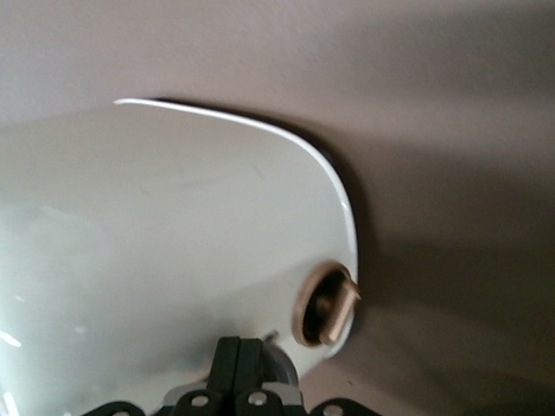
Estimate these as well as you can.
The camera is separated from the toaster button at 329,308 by 7.9 inches.
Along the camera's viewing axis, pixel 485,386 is 8.3 inches out.
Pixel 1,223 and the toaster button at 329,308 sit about 5.1 inches from each other.
